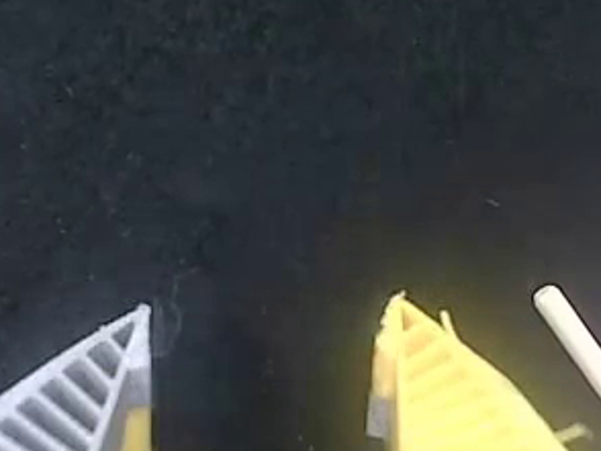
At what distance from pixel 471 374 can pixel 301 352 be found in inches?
2.12

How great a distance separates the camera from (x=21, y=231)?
162 mm

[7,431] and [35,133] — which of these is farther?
[35,133]

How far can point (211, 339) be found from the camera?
0.555 feet

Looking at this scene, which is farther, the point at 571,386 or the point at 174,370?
the point at 571,386

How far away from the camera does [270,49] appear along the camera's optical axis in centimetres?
18.1

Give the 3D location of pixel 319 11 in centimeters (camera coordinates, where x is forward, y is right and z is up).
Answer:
(18.6, 0.4, 4.3)

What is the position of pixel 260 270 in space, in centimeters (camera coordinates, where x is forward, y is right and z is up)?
(17.4, -0.7, -0.8)

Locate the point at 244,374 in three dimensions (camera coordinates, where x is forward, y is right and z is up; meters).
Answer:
(0.170, -0.010, -0.027)

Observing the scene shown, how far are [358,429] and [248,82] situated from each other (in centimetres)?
6.9

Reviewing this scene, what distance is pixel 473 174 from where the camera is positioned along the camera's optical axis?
7.49 inches

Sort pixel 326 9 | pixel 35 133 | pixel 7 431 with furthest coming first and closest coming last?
pixel 326 9
pixel 35 133
pixel 7 431

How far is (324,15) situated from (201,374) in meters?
0.075

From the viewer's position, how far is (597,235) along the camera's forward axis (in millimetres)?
196

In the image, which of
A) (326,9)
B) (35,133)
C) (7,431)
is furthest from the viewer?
(326,9)

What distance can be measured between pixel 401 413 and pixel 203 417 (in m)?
0.059

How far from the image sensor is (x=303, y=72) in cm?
18.2

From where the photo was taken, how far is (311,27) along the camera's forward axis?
184 millimetres

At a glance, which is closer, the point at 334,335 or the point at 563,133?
the point at 334,335

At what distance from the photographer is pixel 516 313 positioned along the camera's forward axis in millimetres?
188

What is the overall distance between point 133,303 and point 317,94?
0.179ft

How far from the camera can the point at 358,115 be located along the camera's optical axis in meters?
0.185

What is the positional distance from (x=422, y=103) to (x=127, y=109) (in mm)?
60
